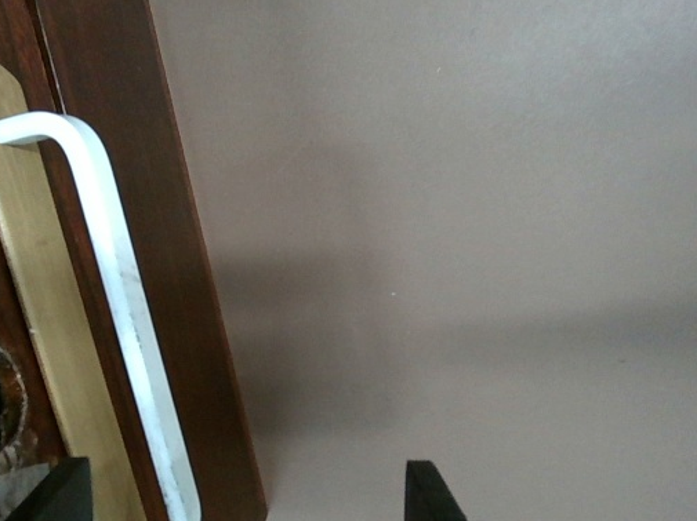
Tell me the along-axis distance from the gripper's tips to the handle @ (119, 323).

0.5 in

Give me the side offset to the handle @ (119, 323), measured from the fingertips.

left: 1.7 in

